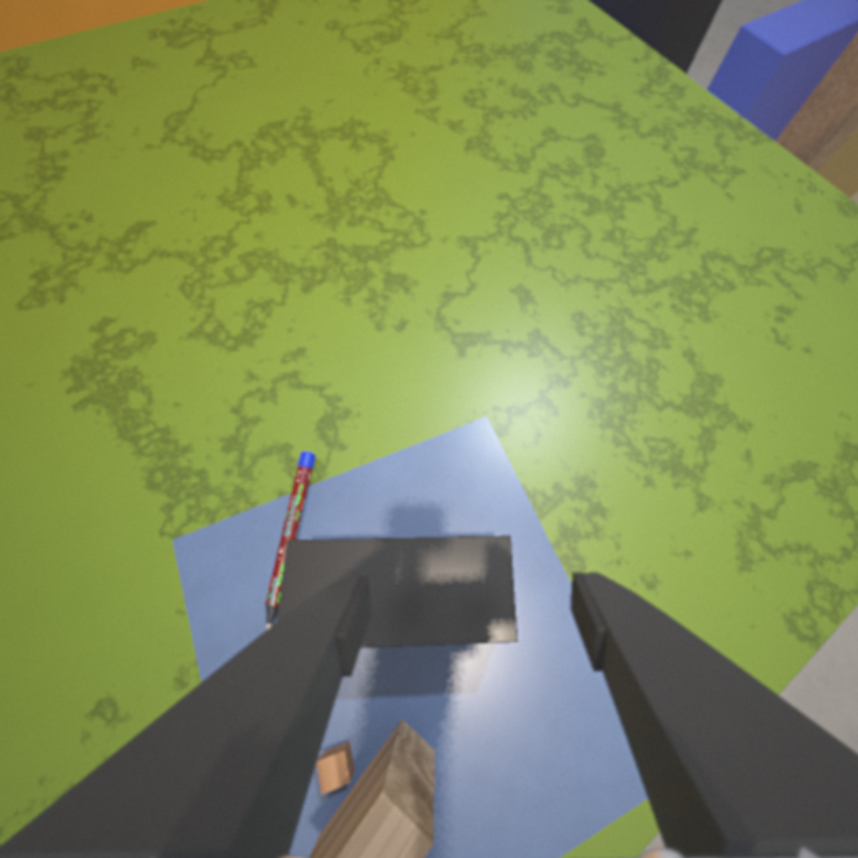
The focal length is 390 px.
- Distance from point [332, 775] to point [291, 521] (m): 0.159
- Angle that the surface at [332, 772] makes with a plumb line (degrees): 90
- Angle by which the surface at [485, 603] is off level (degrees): 0
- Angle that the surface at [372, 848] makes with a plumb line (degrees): 90
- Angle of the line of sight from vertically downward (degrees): 22
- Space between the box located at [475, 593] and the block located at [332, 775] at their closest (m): 0.062
